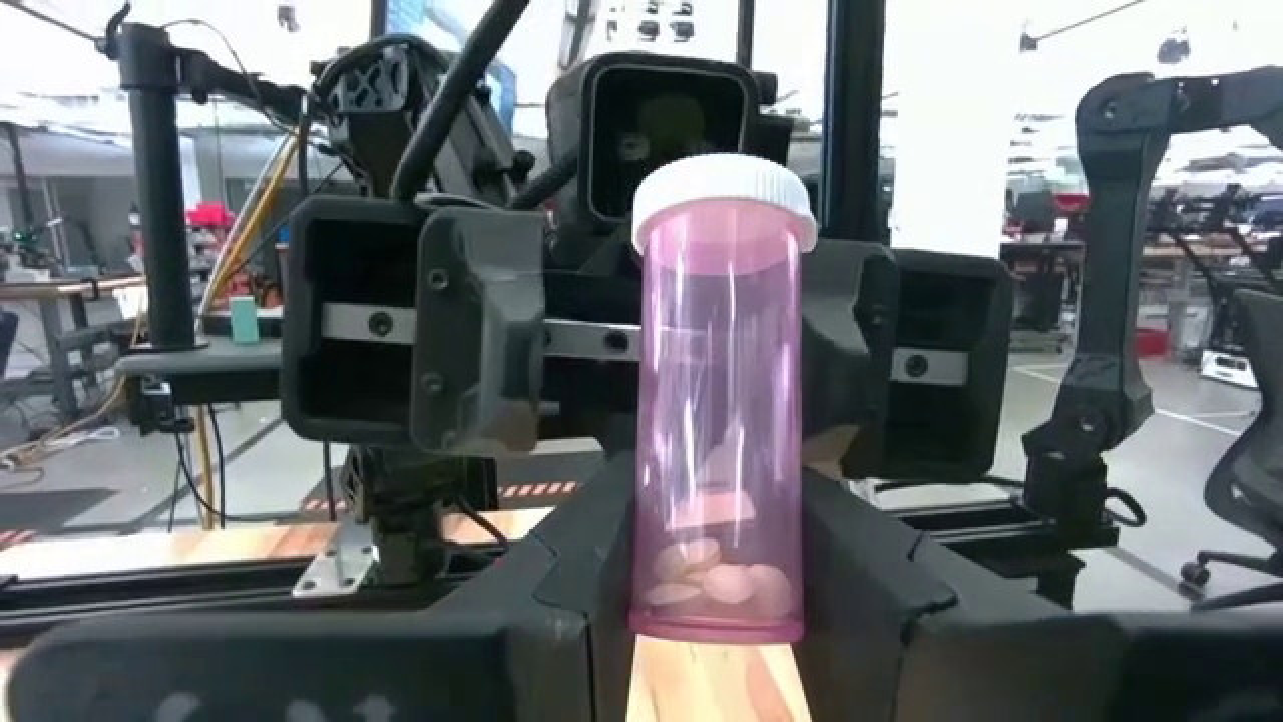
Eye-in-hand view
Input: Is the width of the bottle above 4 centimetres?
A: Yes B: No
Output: B
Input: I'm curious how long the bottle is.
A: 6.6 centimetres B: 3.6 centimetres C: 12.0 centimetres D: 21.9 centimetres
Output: A
